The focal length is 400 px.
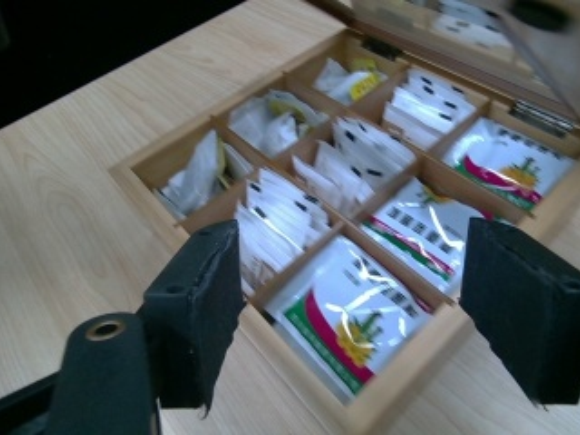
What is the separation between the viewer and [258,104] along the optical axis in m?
0.31

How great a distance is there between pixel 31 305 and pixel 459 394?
0.31m

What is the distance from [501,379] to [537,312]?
0.616ft

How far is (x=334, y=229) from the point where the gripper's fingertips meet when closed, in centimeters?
10.3

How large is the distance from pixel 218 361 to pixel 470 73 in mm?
266

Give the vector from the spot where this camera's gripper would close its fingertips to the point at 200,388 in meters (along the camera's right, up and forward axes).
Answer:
(-0.033, -0.024, -0.040)

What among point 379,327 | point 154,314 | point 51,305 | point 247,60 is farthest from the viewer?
point 247,60

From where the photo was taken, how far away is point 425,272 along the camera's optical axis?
7.95 inches

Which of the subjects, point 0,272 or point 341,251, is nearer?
point 341,251

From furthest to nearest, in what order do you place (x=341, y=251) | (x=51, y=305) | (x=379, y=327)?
(x=51, y=305) → (x=341, y=251) → (x=379, y=327)

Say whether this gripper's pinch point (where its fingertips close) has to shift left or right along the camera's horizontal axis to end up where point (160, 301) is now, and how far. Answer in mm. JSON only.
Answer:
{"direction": "left", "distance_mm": 39}

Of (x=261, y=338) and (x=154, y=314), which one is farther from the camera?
(x=261, y=338)

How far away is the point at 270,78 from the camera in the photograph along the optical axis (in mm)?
310

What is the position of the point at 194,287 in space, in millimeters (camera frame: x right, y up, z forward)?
(-17, -12, 72)

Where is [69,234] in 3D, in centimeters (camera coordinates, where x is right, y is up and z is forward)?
(-18.6, -1.5, 34.7)

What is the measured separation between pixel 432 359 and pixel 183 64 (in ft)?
1.46

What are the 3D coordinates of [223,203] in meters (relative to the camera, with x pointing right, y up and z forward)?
(-0.040, 0.008, 0.244)

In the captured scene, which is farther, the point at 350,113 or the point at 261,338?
the point at 350,113

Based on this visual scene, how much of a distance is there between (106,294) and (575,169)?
1.063 feet

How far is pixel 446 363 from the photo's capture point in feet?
0.76

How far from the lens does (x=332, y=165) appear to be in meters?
0.25

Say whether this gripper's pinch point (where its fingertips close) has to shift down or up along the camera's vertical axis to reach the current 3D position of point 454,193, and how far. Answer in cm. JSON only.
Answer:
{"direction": "up", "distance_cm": 2.1}

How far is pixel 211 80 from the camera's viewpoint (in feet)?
1.50

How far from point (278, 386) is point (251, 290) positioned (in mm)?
80

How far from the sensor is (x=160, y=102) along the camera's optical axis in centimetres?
44.4

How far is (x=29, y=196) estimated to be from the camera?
38.5 centimetres

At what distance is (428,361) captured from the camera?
0.17 m
